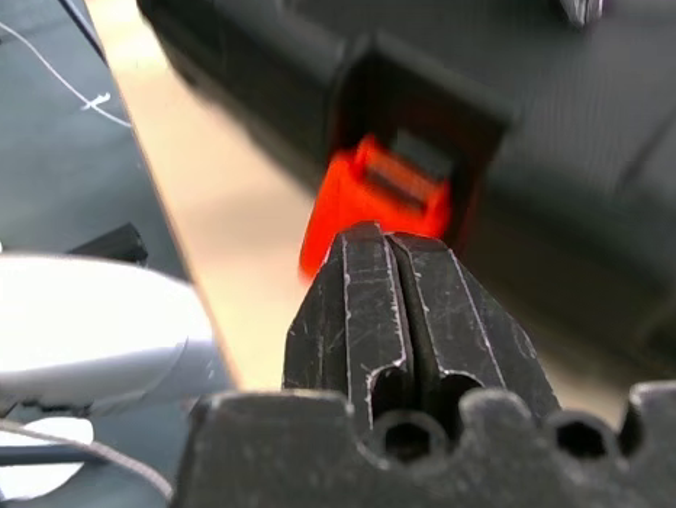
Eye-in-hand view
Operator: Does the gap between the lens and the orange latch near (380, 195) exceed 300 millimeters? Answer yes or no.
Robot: no
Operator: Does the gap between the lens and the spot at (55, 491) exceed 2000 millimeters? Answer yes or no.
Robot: no
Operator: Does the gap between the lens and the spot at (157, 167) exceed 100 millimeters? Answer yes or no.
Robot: yes
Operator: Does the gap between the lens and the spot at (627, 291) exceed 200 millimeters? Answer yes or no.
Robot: no
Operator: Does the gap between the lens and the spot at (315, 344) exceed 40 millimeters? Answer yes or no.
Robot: yes
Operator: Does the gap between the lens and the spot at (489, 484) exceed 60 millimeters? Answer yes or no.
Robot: no
